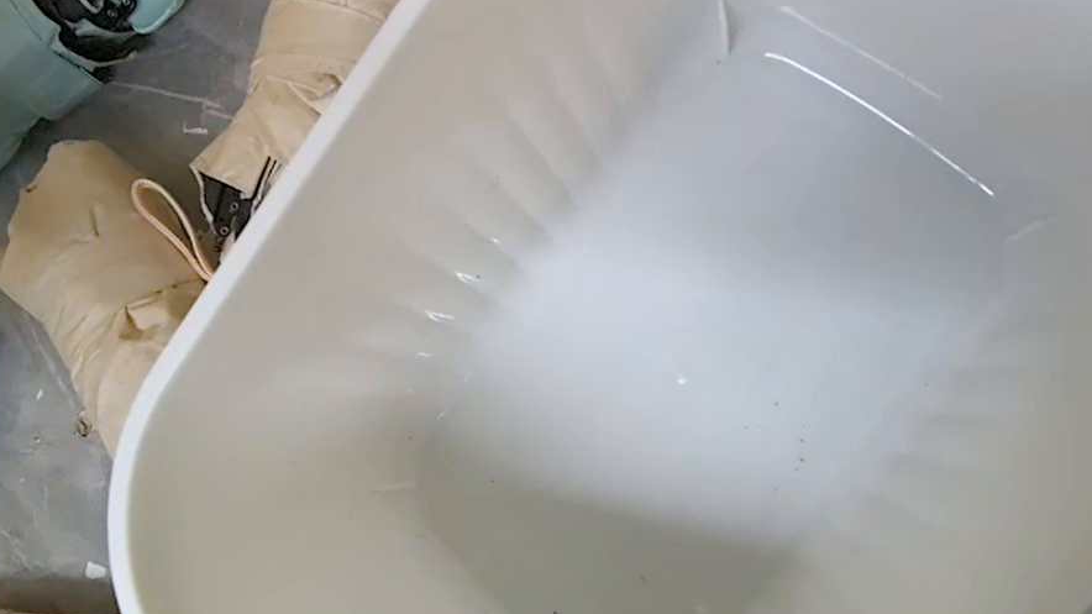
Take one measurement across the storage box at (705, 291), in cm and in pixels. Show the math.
Physical span ≈ 16.5 cm
Endpoints: (385, 26), (1087, 609)
Apparent span = √((1087 - 385)² + (609 - 26)²) = 913 px
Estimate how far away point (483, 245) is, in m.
0.276
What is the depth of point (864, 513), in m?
0.264
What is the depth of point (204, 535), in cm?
21.1
